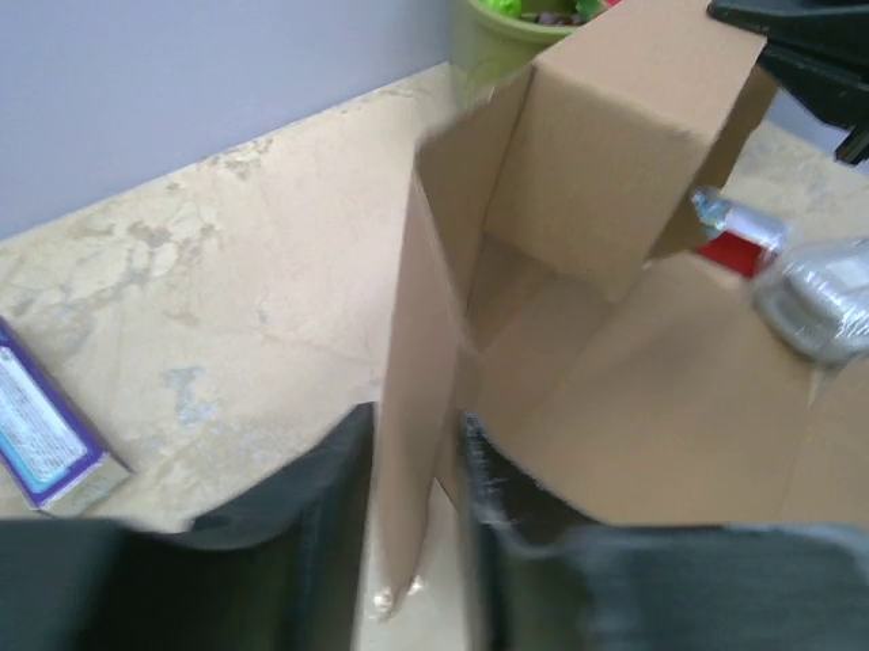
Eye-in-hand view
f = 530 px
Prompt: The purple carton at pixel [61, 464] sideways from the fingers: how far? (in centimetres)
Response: Something like 24.1 centimetres left.

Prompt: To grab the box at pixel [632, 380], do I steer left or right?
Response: Easy: right.

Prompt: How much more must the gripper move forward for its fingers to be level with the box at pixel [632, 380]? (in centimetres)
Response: Around 18.2 centimetres forward.

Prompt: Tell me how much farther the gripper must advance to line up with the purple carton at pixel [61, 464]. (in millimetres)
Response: It's 83 millimetres.

